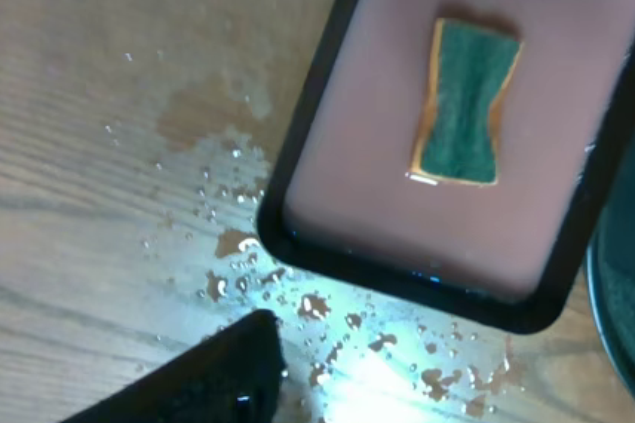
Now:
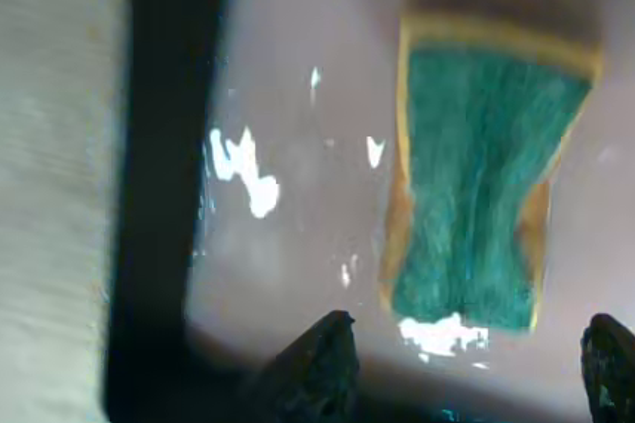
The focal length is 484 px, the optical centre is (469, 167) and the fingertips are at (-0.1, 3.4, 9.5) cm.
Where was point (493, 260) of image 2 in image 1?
[476, 135]
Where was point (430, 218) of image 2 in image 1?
[446, 109]
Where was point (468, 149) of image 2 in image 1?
[466, 73]
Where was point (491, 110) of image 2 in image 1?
[477, 57]
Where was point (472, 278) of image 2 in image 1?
[465, 147]
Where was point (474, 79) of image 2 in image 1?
[470, 42]
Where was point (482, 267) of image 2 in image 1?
[471, 141]
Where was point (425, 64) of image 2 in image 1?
[450, 34]
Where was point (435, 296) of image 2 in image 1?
[446, 155]
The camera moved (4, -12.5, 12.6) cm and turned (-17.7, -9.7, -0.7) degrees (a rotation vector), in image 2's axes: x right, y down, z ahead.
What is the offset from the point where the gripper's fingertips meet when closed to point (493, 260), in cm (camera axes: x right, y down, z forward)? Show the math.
Match in image 1: (476, 135)
Lens distortion: small
Corrected for the turn = (476, 135) rotated by (17.7, 9.7, 0.7) degrees = (565, -25)
Parallax in y = -25 - 260 = -285 px
Pixels from centre = -25 - 167 = -192 px
Depth = (focal length * move down - pixels from centre * move ahead) / parallax = (484 * (-12.5) - (-192) * 12.6) / (-285) = (-6050 - (-2419.2)) / (-285) = -3630.8 / (-285) = 12.7 cm
Right of the camera = (x - centre x) * depth / focal length = (493 - 469) * 12.7 / 484 = 0.6 cm
Down from the camera = (y - centre y) * depth / focal length = (260 - 167) * 12.7 / 484 = 2.4 cm
Offset = (right, down, depth) - fingertips = (0.6, 2.4, 12.7) - (-0.1, 3.4, 9.5) = (0.7, -1.0, 3.2) cm
Is that point where the fingertips would close? no
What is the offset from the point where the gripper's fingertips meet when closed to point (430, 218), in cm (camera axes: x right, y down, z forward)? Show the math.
Match in image 1: (446, 109)
Lens distortion: small
Corrected for the turn = (446, 109) rotated by (17.7, 9.7, 0.7) degrees = (532, -55)
Parallax in y = -55 - 218 = -273 px
Pixels from centre = -55 - 167 = -222 px
Depth = (focal length * move down - pixels from centre * move ahead) / parallax = (484 * (-12.5) - (-222) * 12.6) / (-273) = (-6050 - (-2797.2)) / (-273) = -3252.8 / (-273) = 11.9 cm
Right of the camera = (x - centre x) * depth / focal length = (430 - 469) * 11.9 / 484 = -1.0 cm
Down from the camera = (y - centre y) * depth / focal length = (218 - 167) * 11.9 / 484 = 1.3 cm
Offset = (right, down, depth) - fingertips = (-1.0, 1.3, 11.9) - (-0.1, 3.4, 9.5) = (-0.9, -2.1, 2.4) cm
Is that point where the fingertips would close? no
